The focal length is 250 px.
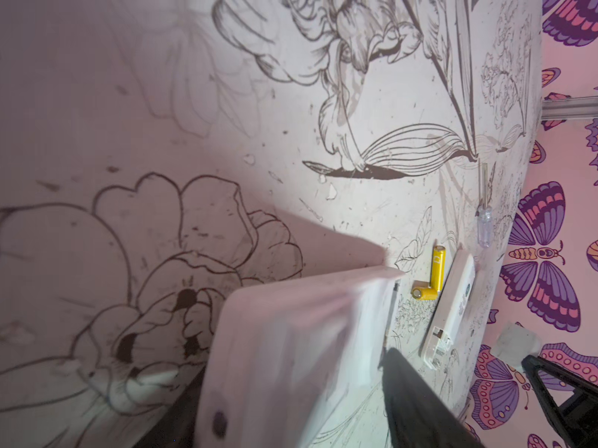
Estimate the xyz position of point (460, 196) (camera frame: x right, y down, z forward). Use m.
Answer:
(0.177, -0.028, 0.269)

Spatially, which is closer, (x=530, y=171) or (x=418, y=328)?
(x=418, y=328)

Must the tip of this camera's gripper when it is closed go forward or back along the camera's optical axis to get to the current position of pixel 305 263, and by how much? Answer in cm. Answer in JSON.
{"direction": "forward", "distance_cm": 2.5}

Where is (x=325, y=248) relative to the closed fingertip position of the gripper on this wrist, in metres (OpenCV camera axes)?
(0.011, -0.038, 0.033)

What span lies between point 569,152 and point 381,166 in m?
0.771

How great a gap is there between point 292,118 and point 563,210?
80.4cm

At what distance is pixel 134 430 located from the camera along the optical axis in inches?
3.25

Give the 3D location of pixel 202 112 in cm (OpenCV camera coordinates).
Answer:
(-2.9, -3.1, 7.6)

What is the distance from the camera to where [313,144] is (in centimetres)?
10.9

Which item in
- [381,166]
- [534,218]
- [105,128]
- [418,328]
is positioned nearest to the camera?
[105,128]

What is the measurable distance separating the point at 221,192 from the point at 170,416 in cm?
5.9

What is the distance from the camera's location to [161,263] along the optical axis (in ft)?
0.255

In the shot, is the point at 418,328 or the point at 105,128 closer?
the point at 105,128

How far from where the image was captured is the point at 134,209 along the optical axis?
7.0cm

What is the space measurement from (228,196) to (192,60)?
3.8cm

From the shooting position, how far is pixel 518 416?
0.585m

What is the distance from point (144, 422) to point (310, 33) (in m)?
0.141

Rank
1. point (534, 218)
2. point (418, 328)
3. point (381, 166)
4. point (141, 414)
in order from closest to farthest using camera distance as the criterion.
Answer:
point (141, 414), point (381, 166), point (418, 328), point (534, 218)

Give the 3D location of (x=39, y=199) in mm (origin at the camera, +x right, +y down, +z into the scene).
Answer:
(-57, -5, 58)

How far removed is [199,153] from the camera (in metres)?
0.078

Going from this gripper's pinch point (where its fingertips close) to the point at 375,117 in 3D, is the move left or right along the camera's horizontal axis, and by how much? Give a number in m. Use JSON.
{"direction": "right", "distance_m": 0.039}

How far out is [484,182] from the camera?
1.076ft

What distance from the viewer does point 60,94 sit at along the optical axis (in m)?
0.056

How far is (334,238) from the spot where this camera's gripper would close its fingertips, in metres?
0.058

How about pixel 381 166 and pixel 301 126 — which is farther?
pixel 381 166

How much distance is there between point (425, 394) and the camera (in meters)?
0.068
